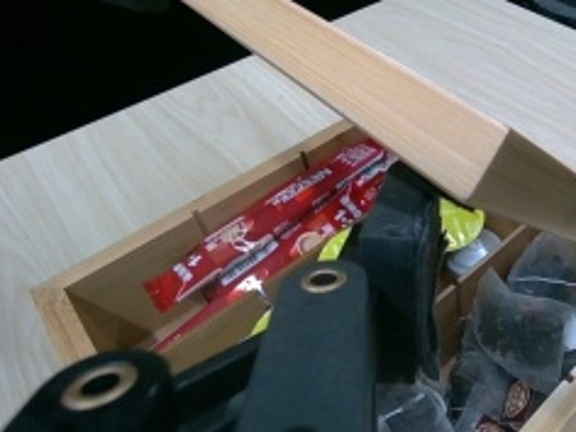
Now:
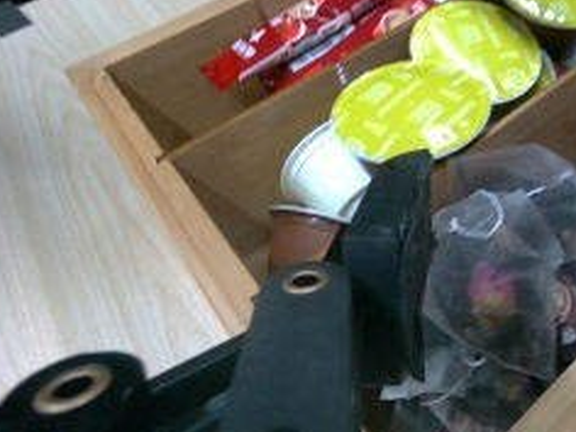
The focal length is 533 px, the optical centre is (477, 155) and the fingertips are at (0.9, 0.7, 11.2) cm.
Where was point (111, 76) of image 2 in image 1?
[69, 297]
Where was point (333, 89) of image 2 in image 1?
[254, 307]
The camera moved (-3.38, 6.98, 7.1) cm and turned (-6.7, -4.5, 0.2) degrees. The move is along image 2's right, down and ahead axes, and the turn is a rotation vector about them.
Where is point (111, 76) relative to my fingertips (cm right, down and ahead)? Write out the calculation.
Same point in image 1: (69, 297)
Lens distortion: small
Without the rotation = (69, 297) rotated by (6.7, 4.5, -0.2) degrees = (140, 227)
Shift in y = 227 - 76 = 151 px
Pixels from centre = 227 - 155 = 72 px
Depth = (focal length * move down - pixels from centre * move ahead) / shift = (533 * 6.98 - 72 * 7.1) / 151 = (3720.34 - 511.2) / 151 = 3209.14 / 151 = 21.3 cm
Right of the camera ≈ -14.8 cm
Down from the camera ≈ -3.2 cm
Offset = (right, down, depth) - fingertips = (-14.8, -3.2, 21.3) - (0.9, 0.7, 11.2) = (-15.7, -3.9, 10.1) cm
Between the fingers? no
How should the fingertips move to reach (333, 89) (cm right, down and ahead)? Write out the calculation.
Same point in image 1: (254, 307)
Lens distortion: small
Without the rotation = (254, 307) rotated by (6.7, 4.5, -0.2) degrees = (307, 239)
Shift in y = 239 - 89 = 150 px
Pixels from centre = 239 - 155 = 84 px
Depth = (focal length * move down - pixels from centre * move ahead) / shift = (533 * 6.98 - 84 * 7.1) / 150 = (3720.34 - 596.4) / 150 = 3123.94 / 150 = 20.8 cm
Right of the camera = (x - centre x) * depth / focal length = (333 - 477) * 20.8 / 533 = -5.6 cm
Down from the camera = (y - centre y) * depth / focal length = (89 - 155) * 20.8 / 533 = -2.6 cm
Offset = (right, down, depth) - fingertips = (-5.6, -2.6, 20.8) - (0.9, 0.7, 11.2) = (-6.5, -3.3, 9.6) cm
Between the fingers? no
